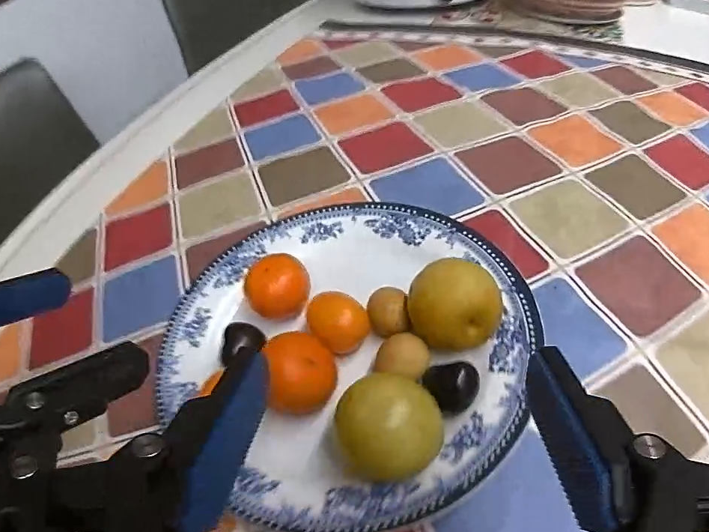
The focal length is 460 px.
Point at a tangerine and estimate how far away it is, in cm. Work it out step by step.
Location: (276, 282)
Edges: (243, 286), (309, 286)
Size in the image = 309 - 243 = 66 px
Actual size: about 3.9 cm
Depth = focal length * actual size / size in the image = 460 * 3.9 / 66 = 27.2 cm
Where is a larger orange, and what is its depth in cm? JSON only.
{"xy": [301, 366], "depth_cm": 20.7}
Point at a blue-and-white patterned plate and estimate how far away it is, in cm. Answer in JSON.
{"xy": [293, 485], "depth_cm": 18.9}
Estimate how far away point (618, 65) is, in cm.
50.7
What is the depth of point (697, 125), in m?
0.399
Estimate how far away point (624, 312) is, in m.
0.253
